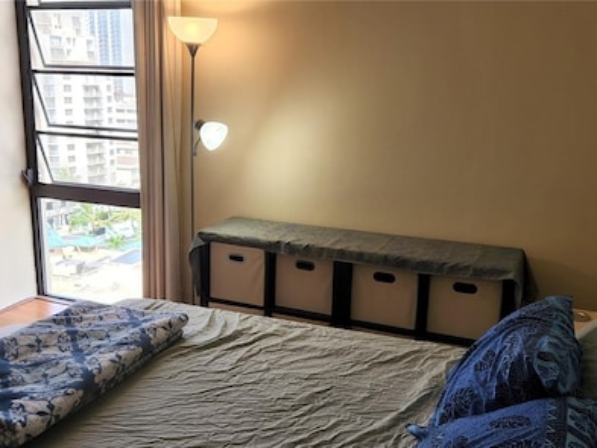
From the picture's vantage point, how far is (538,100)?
3014 millimetres

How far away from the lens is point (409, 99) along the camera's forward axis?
324 centimetres

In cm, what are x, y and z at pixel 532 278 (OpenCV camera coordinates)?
(115, 27, 313)

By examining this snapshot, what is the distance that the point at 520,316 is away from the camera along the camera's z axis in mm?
1672

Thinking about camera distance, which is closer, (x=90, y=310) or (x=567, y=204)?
(x=90, y=310)

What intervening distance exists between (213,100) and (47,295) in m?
1.80

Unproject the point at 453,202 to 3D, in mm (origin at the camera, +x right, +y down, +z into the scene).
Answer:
(793, -109, 3258)

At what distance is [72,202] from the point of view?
409 cm

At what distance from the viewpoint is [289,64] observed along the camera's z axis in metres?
3.43

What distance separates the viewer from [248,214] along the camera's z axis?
3706 mm

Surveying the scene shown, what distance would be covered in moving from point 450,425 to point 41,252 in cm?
348

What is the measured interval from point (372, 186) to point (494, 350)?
6.28 feet

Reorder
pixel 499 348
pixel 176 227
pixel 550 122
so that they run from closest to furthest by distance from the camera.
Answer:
1. pixel 499 348
2. pixel 550 122
3. pixel 176 227

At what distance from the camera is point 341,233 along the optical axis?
11.1 feet

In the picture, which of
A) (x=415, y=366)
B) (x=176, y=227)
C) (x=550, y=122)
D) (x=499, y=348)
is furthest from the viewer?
(x=176, y=227)

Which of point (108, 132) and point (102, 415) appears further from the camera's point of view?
point (108, 132)

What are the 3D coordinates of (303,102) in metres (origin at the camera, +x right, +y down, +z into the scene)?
(0.02, -0.66, 3.45)

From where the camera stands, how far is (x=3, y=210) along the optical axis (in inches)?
153

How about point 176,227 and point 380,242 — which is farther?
point 176,227

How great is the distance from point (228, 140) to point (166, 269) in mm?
860

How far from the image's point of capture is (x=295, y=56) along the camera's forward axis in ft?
11.2

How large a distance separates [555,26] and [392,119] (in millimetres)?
856

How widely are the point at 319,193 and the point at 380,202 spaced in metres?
0.35
